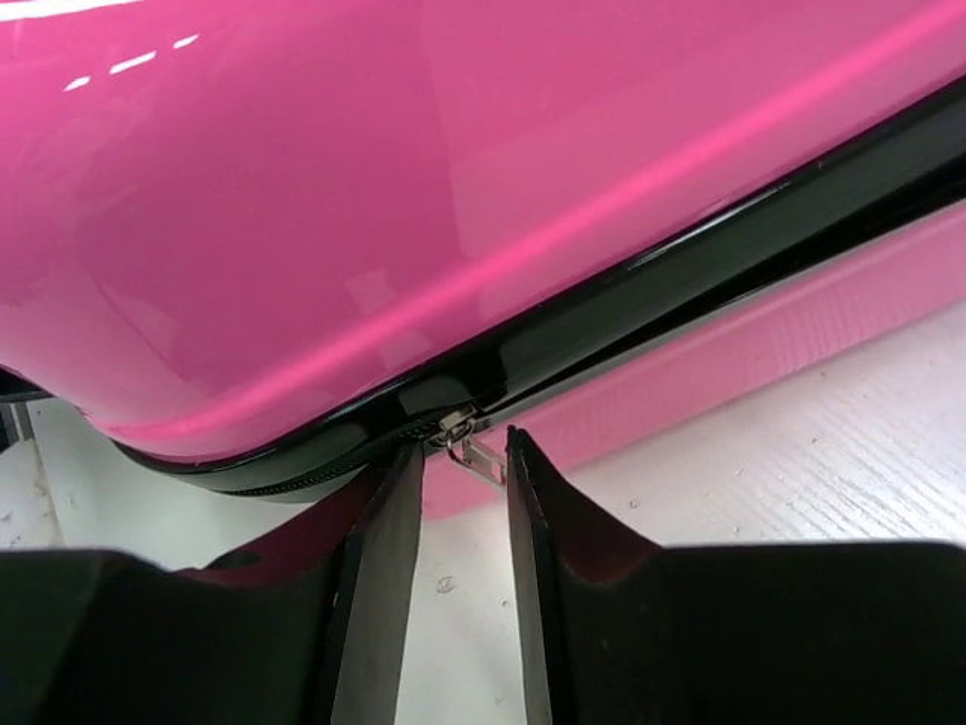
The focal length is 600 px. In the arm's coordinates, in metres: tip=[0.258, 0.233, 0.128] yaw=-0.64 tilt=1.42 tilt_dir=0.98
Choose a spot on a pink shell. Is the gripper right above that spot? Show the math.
Pink shell: at (455, 198)
Going straight down, the gripper lands at: (464, 443)
Offset right in the image ≈ 0.022 m
Offset up in the image ≈ 0.013 m
Image right, in the arm's axes = (cos(yaw), sin(yaw)) = (cos(-0.64), sin(-0.64)) = (0.802, -0.597)
Image up, in the arm's axes = (-sin(yaw), cos(yaw)) = (0.597, 0.802)
Move = offset right × image right + offset up × image up = 0.022 × (0.802, -0.597) + 0.013 × (0.597, 0.802) = (0.025, -0.003) m
Target = tip + move = (0.258, 0.233) + (0.025, -0.003) = (0.283, 0.230) m
Length of the move = √(0.025² + (-0.003)²) = 0.025 m
Lined up (within 0.02 m)? 0.025 ≥ 0.02, so no
